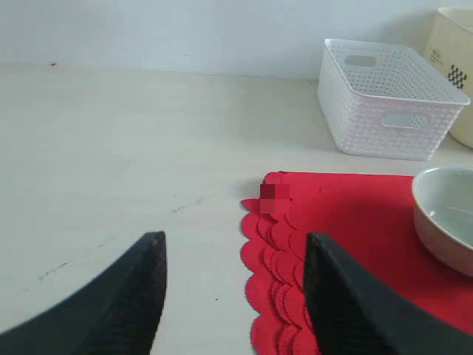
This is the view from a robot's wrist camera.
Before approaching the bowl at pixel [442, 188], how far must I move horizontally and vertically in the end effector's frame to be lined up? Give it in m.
0.213 to the right / 0.089 down
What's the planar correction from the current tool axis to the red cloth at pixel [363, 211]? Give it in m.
0.135 to the right / 0.114 down
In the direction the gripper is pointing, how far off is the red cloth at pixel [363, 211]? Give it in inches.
9.6
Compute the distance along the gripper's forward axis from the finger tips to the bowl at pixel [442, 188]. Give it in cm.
24.7
